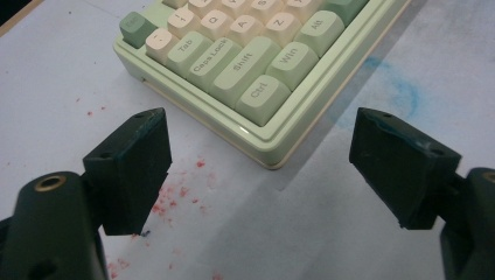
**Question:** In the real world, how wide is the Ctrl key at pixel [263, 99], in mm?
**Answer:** I'd estimate 22 millimeters.

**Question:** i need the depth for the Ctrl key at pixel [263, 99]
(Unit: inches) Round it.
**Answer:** 5 inches or so.

